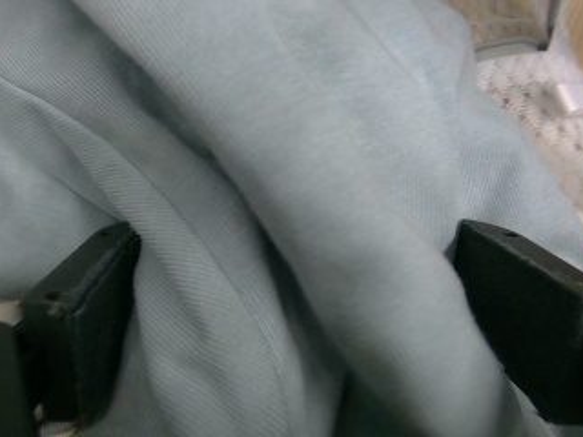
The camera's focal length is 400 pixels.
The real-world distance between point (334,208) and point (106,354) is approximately 4.6 cm.
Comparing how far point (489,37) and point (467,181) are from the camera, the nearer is point (467,181).
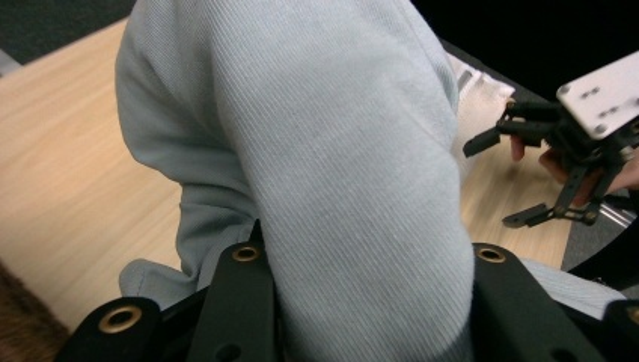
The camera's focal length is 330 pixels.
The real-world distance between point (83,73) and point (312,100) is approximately 40.9 cm.
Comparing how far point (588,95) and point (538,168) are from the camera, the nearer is point (588,95).
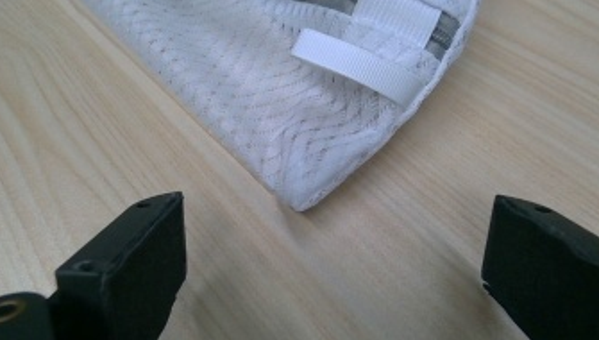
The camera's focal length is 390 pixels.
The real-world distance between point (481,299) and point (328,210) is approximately 4.8 cm.
